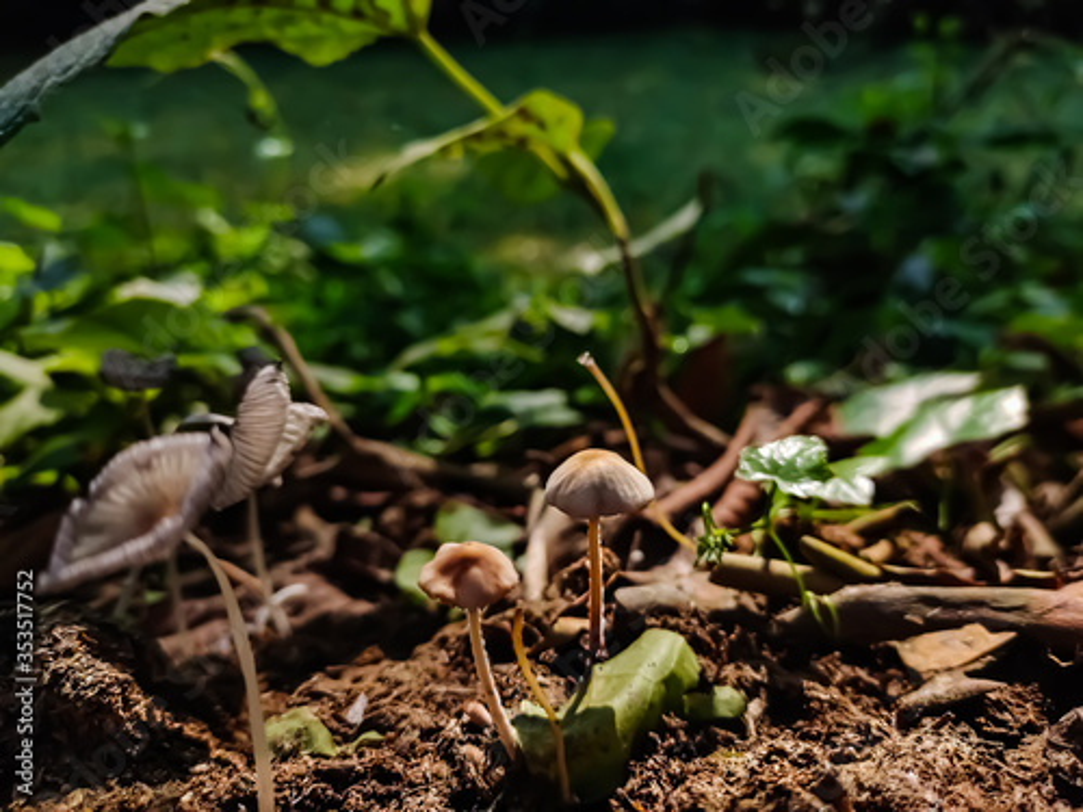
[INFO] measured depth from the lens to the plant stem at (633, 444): 0.296m
